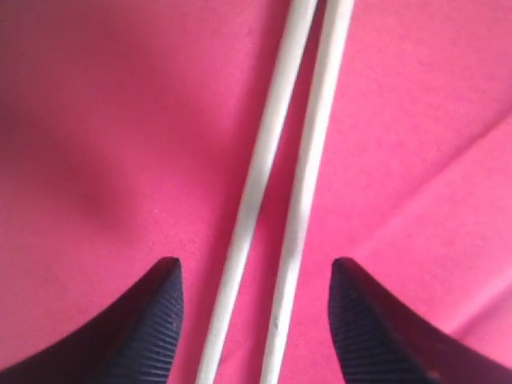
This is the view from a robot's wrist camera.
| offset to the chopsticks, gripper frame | Right by 1.5 centimetres, then up by 3.5 centimetres, then forward by 1.6 centimetres. |
